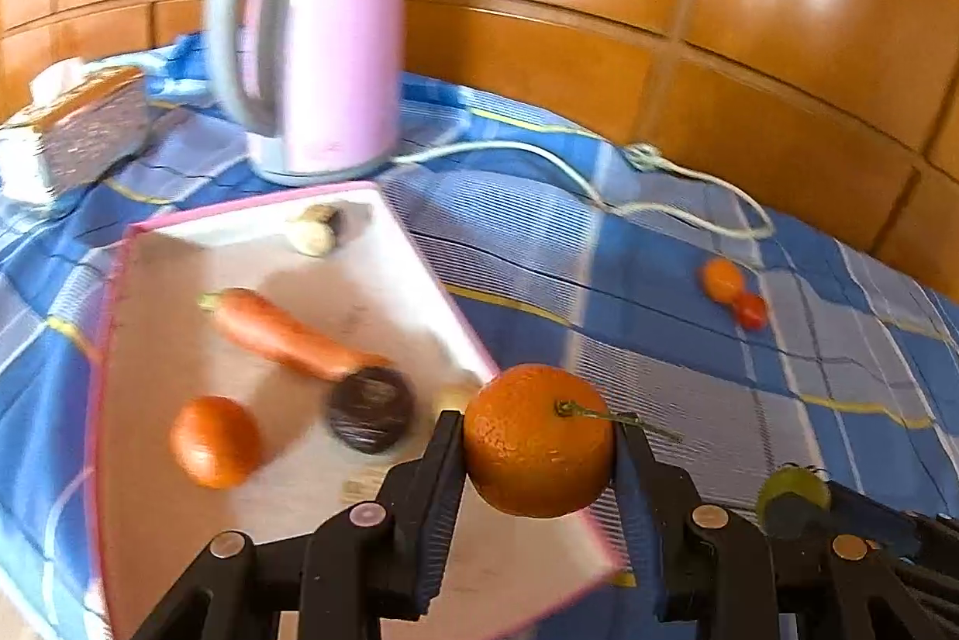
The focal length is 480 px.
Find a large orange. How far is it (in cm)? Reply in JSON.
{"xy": [539, 441], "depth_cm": 10.0}
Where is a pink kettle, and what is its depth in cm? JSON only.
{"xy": [316, 38], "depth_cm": 28.5}
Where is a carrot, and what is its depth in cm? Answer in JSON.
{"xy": [281, 338], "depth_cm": 20.8}
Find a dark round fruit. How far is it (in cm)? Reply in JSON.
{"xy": [372, 408], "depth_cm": 19.2}
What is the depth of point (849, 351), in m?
0.358
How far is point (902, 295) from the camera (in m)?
0.480
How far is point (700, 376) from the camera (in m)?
0.296
